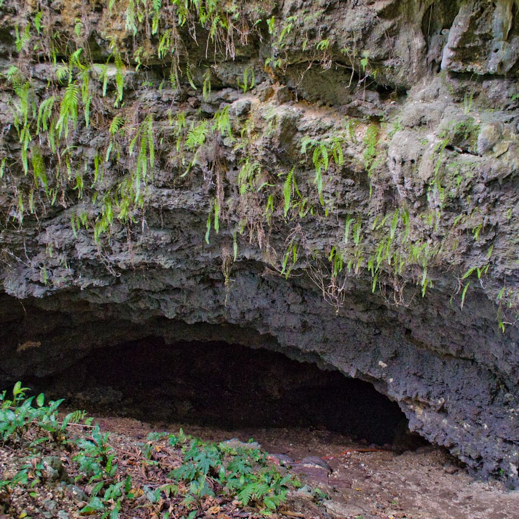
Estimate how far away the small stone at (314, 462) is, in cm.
532.0
